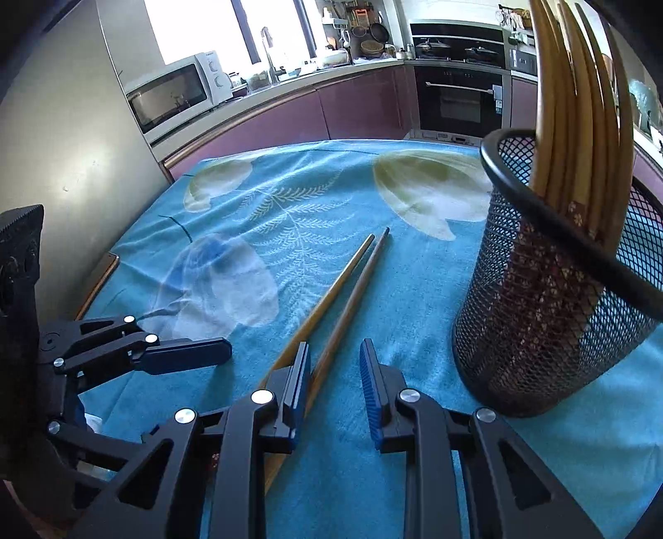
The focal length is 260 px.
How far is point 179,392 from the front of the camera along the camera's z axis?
0.438 ft

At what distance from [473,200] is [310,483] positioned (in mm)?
228

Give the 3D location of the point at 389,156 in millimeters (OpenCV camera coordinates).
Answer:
(57, -132, 231)

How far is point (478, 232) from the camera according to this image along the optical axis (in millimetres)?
162

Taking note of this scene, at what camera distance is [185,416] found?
0.063m

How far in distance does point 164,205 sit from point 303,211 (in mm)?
288

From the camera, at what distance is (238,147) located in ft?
2.121

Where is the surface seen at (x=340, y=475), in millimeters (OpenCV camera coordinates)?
(3, 85, 92)

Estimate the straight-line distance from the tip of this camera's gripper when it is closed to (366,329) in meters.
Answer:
0.023

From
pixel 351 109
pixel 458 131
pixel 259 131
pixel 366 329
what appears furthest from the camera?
pixel 458 131

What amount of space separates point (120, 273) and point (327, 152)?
0.309m

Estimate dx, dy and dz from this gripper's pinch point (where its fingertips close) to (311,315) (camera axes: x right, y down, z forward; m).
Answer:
(-0.013, -0.020, 0.017)

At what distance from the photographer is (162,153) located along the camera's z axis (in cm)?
45.4

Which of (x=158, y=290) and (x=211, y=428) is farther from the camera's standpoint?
(x=158, y=290)

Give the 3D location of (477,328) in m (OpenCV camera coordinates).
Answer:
(0.063, 0.018, 0.098)

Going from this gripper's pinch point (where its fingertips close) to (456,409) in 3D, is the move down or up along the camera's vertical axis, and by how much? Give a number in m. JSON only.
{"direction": "down", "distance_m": 0.020}

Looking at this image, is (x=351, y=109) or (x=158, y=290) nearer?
(x=158, y=290)

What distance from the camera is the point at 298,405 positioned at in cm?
8.1

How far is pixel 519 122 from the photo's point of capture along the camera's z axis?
132.9 centimetres

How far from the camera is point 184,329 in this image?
0.543 ft

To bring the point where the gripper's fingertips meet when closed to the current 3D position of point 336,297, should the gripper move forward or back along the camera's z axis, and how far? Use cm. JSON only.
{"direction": "forward", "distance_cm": 2.6}

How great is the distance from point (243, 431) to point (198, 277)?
0.171m

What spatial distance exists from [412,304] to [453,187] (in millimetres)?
131

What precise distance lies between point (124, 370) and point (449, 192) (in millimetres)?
267

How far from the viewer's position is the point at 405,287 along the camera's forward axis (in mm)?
149

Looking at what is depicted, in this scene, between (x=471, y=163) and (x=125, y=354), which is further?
(x=471, y=163)

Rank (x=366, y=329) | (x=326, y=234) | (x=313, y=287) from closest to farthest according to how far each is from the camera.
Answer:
(x=366, y=329)
(x=313, y=287)
(x=326, y=234)
